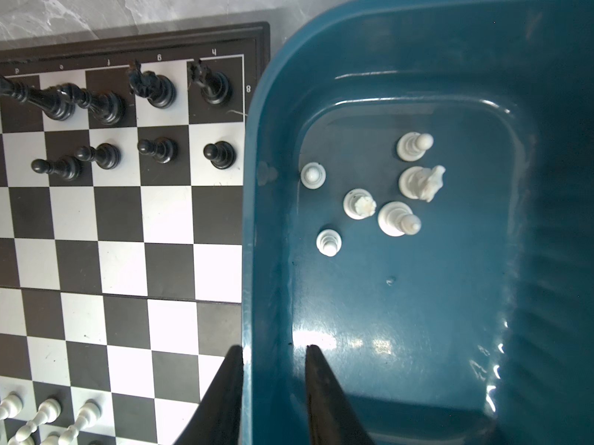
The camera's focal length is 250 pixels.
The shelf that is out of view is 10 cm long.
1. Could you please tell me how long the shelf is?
The shelf is 10 cm long.
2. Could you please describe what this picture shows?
A teal bin holding several white chess pieces sits beside a chessboard with black and white pieces on it, with dark gripper fingers at the bottom edge.
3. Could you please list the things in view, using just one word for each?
Chessboard, bin, pieces, gripper, surface
4. how far is the teal tray seen at (561, 231) from the point at (352, 167) in real life
Use cm. Use a full sentence.
The straight-line distance between the point at (352, 167) and the teal tray seen at (561, 231) is 10.8 centimetres.
